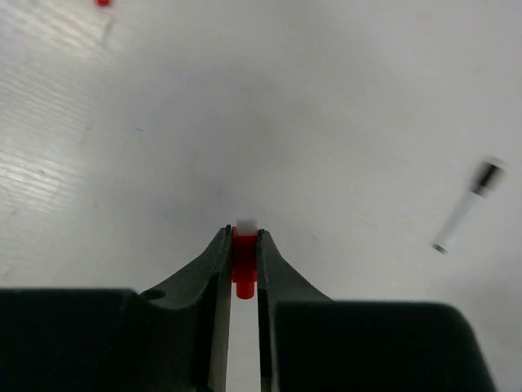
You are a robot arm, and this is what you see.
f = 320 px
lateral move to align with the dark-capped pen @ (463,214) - right: 221 mm
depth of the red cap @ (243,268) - 146 mm
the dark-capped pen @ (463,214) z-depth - 336 mm
